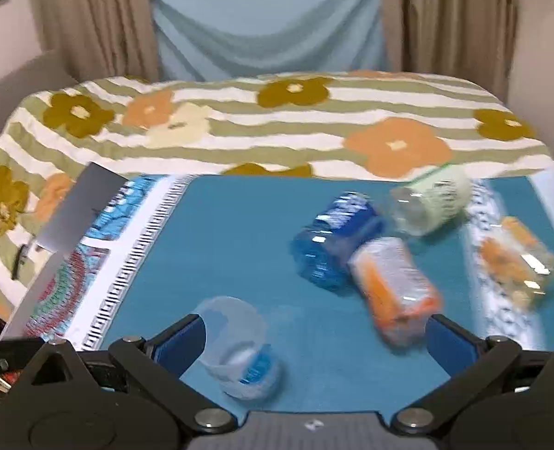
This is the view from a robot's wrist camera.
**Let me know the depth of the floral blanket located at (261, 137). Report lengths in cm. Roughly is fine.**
95 cm

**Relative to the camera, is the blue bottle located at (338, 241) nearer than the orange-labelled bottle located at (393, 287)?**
No

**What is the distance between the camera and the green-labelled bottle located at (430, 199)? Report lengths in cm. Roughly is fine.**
33 cm

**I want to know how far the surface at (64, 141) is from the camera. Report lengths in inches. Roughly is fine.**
41 in

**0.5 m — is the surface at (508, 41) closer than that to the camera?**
No

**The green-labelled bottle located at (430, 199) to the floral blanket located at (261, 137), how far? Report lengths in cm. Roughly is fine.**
69 cm

